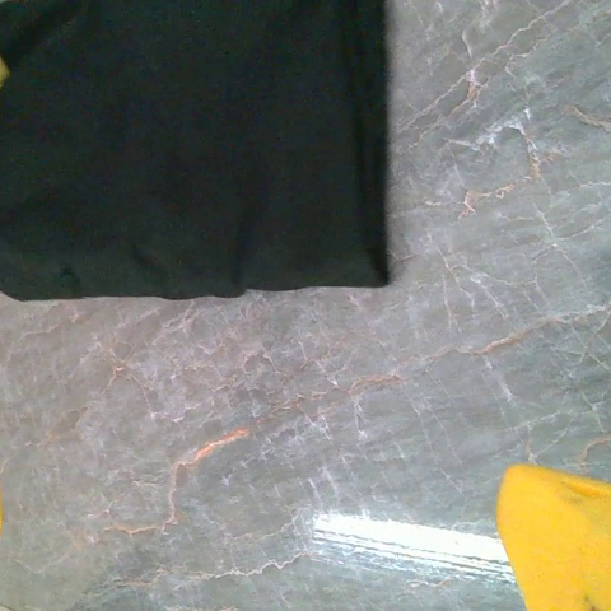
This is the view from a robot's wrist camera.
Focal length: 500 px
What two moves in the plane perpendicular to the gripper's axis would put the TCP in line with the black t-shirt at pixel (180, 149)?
Left by 3.8 centimeters, up by 2.6 centimeters.

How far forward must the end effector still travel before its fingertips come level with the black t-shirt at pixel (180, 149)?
Approximately 22.6 centimeters.

